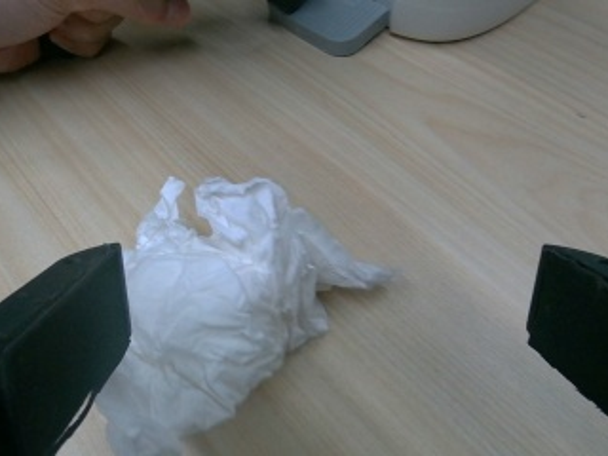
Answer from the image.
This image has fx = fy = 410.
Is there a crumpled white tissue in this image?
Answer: yes
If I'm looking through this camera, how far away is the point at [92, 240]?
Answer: about 17.6 centimeters
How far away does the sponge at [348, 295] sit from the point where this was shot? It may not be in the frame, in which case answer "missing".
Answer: missing
